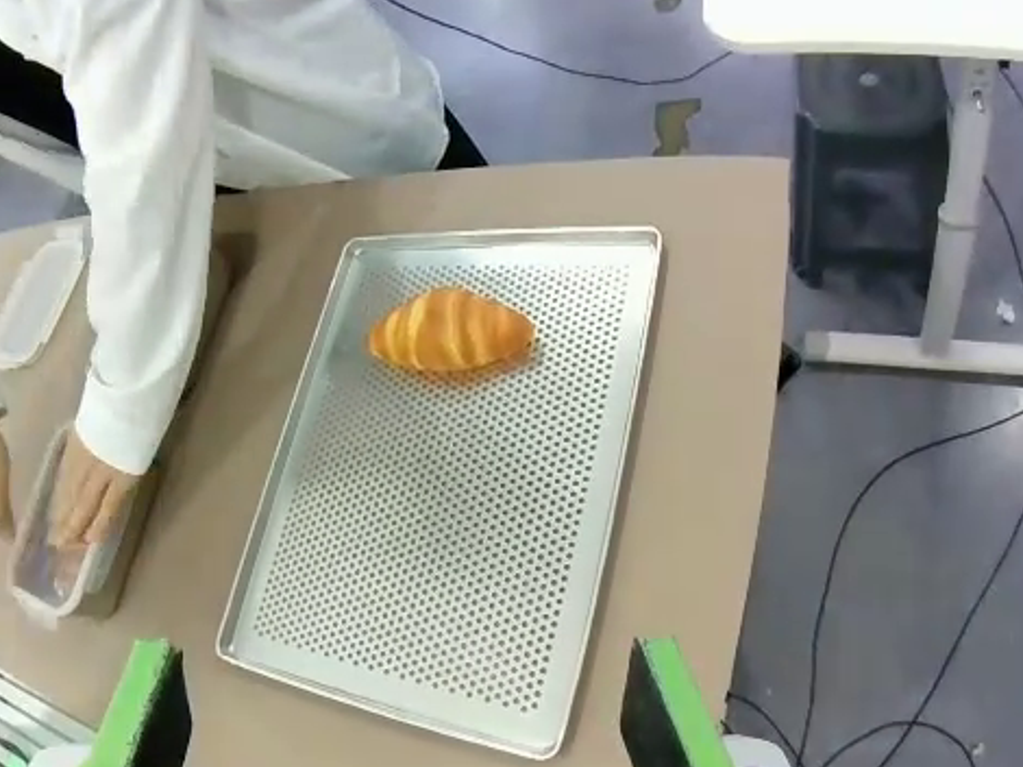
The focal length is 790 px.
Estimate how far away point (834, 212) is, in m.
1.24
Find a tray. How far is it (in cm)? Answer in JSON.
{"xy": [451, 543], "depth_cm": 58.6}
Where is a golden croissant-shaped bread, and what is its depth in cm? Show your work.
Location: (451, 332)
Endpoints: (451, 286), (451, 375)
Size in the image = 375 - 286 = 89 px
Actual size ≈ 7.1 cm
Depth = focal length · actual size / size in the image = 790 · 7.1 / 89 = 63.0 cm
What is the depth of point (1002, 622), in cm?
102.1
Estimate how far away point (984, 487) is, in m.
1.11
